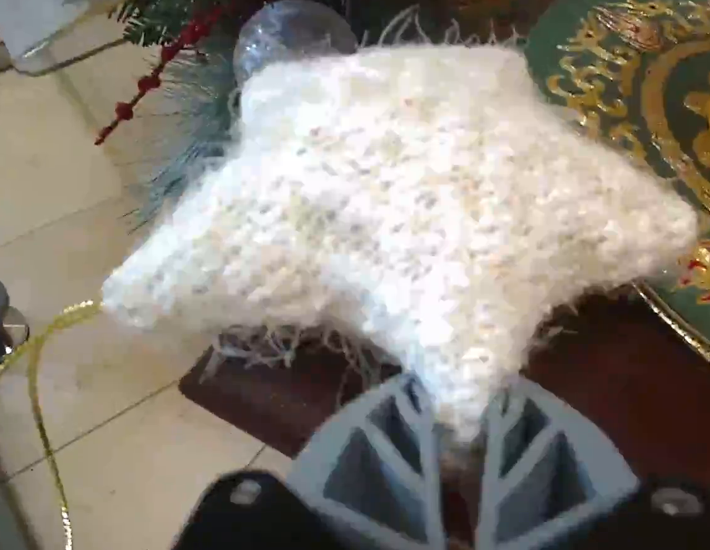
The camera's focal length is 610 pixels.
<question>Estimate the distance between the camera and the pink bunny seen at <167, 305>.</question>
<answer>not in view</answer>
<question>What's the range from the camera to the ornament seen at <395, 200>?</question>
<answer>~12.3 centimeters</answer>
